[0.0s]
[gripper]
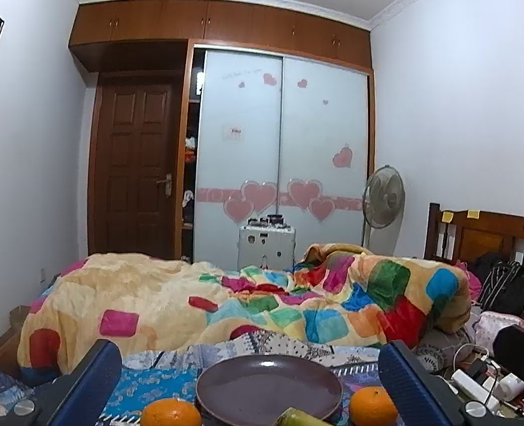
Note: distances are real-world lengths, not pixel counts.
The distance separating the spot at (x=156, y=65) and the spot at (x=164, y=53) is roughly 0.3 meters.
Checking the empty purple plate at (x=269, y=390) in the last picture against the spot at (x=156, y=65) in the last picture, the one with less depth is the empty purple plate at (x=269, y=390) in the last picture.
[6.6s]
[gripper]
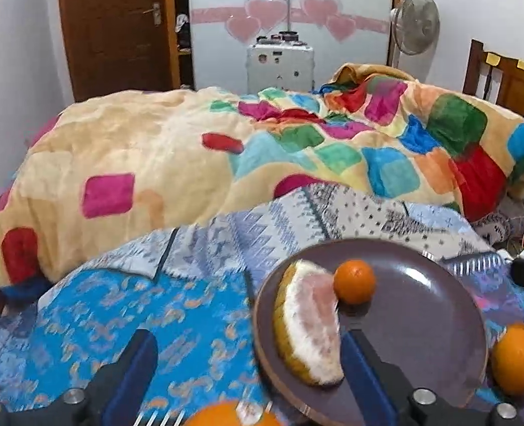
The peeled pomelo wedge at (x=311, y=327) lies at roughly 0.2 meters from the camera.
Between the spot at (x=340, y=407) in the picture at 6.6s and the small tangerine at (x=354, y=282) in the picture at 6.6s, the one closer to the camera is the spot at (x=340, y=407) in the picture at 6.6s.
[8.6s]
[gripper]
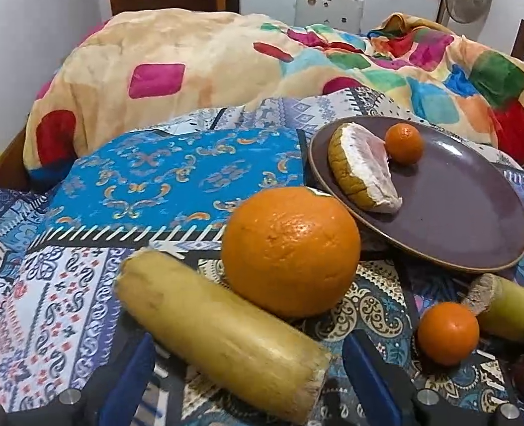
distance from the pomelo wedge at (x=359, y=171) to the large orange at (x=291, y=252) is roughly 0.1 meters
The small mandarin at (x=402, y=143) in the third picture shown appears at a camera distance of 0.2 meters.
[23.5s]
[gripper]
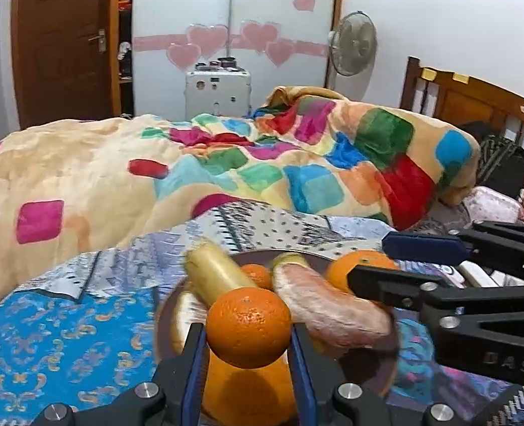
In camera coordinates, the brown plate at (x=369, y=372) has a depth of 0.2 meters.
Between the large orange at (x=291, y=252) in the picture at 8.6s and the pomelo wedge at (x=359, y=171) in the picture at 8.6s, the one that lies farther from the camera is the pomelo wedge.
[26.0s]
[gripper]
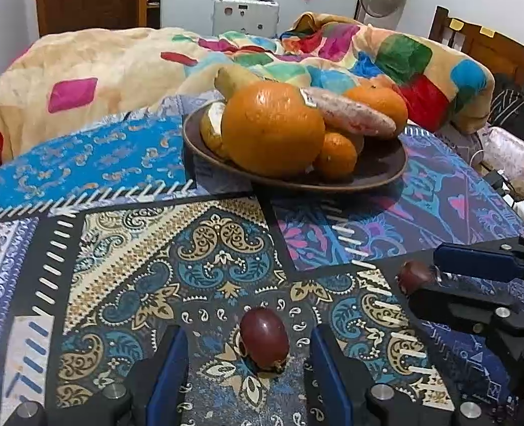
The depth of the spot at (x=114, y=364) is 0.1 meters.
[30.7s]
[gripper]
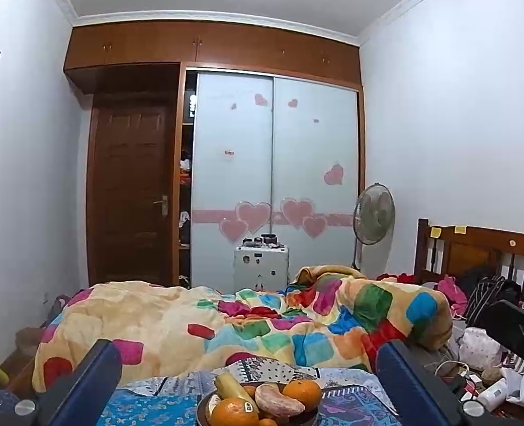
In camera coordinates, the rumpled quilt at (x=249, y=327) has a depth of 0.9 meters.
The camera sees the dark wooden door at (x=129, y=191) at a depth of 2.7 meters.
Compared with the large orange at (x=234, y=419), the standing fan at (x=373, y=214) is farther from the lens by 1.7 meters.
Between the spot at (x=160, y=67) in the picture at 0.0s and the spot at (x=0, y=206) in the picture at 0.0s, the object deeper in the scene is the spot at (x=160, y=67) in the picture at 0.0s.
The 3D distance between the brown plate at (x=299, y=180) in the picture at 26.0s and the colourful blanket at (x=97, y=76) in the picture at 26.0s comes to 0.5 meters.
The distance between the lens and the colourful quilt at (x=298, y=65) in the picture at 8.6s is 0.5 meters.
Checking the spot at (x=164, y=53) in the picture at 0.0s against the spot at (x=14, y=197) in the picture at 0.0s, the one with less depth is the spot at (x=14, y=197) in the picture at 0.0s.
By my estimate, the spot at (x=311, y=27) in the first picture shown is 2.3 meters from the camera.
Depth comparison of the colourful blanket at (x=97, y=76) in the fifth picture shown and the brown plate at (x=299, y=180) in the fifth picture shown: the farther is the colourful blanket.
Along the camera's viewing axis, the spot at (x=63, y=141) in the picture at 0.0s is 2.1 meters out.
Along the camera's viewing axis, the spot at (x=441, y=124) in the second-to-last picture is 0.6 meters out.
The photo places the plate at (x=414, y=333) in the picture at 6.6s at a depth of 0.2 meters.
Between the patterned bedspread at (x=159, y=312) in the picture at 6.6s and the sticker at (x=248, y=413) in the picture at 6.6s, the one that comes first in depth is the sticker.
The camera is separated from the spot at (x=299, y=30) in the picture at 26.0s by 1.1 meters.
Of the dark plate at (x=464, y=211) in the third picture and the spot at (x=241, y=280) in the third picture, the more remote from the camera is the dark plate at (x=464, y=211) in the third picture.
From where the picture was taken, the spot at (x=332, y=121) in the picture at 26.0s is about 0.2 meters away.
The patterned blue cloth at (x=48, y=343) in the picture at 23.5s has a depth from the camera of 0.2 meters.
